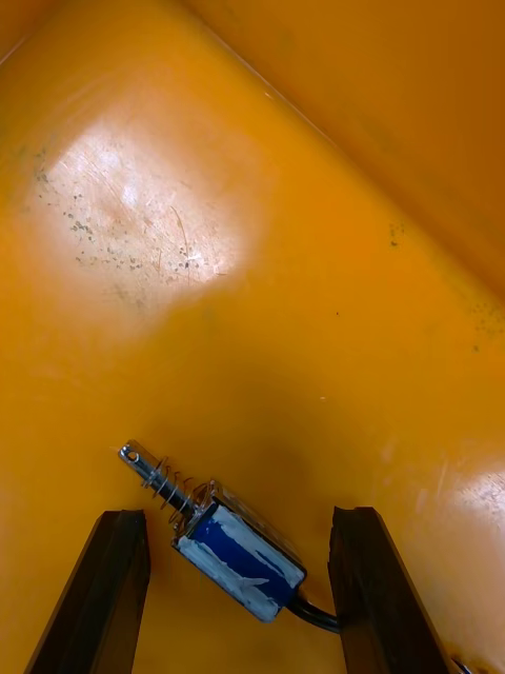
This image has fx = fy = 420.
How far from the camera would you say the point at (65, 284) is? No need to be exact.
Around 11 cm.
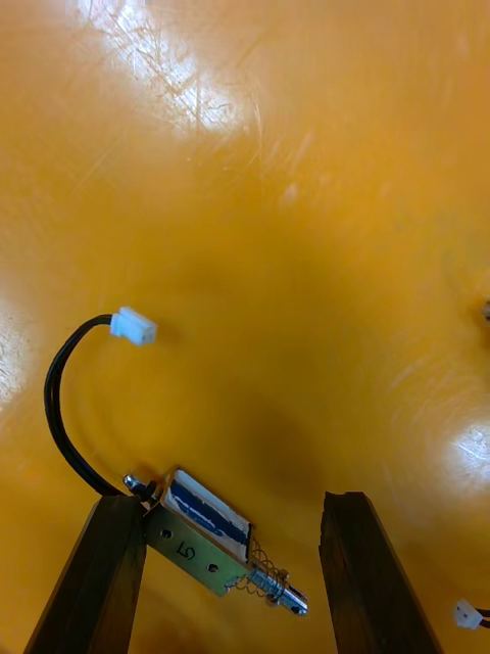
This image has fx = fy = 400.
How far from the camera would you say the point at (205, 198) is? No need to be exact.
Around 9 cm.
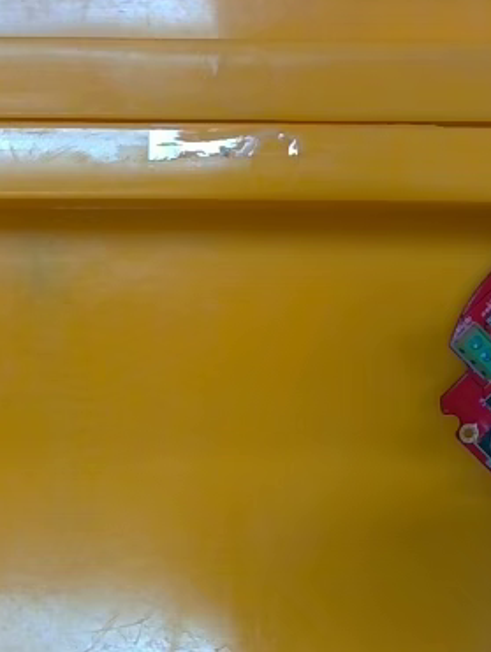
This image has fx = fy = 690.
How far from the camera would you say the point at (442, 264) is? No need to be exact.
Around 22 cm.
